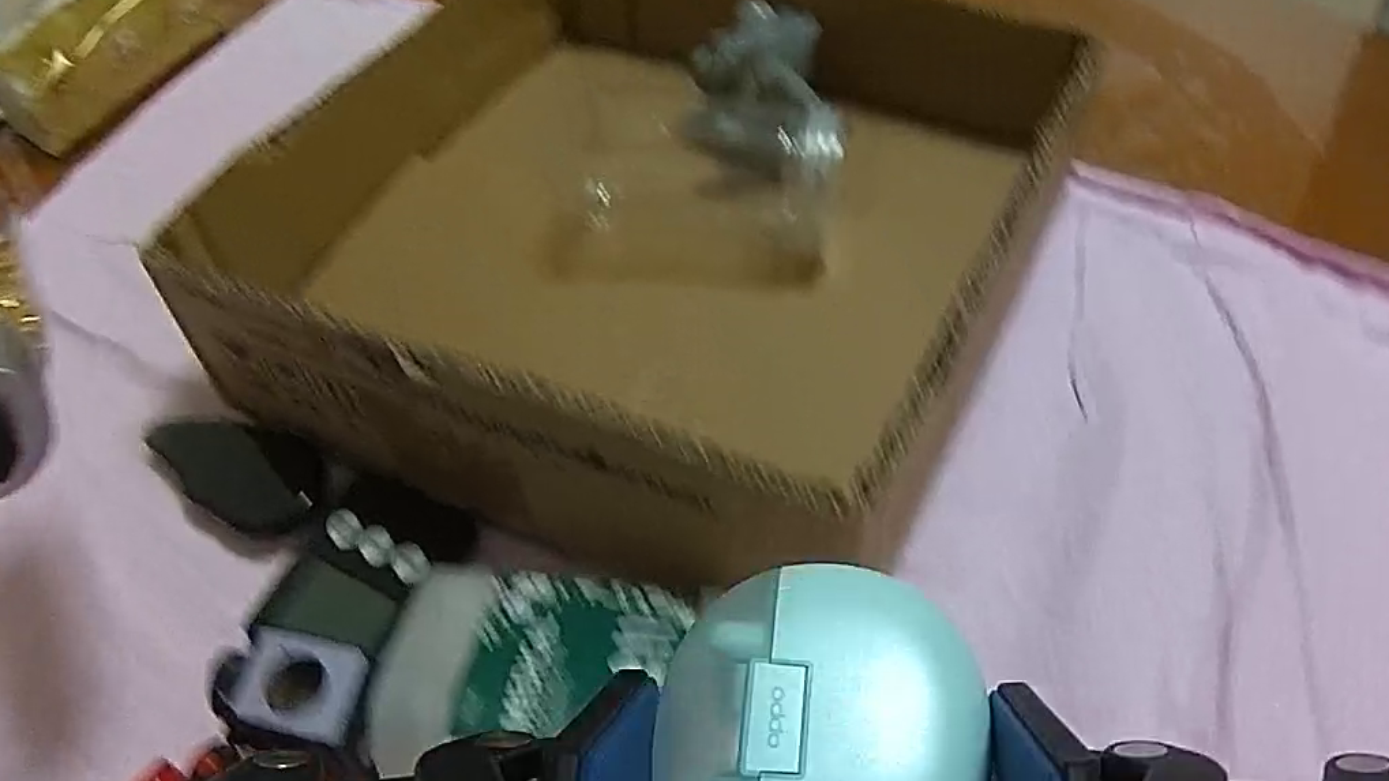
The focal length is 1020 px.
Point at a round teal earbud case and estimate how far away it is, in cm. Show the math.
Location: (847, 751)
Endpoints: (652, 751), (988, 751)
Size in the image = 988 − 652 = 336 px
Physical size ≈ 4.4 cm
Distance = focal length × physical size ÷ size in the image = 1020 × 4.4 ÷ 336 = 13.4 cm
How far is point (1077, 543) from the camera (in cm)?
30.4
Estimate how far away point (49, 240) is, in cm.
38.6
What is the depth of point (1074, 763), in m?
0.109
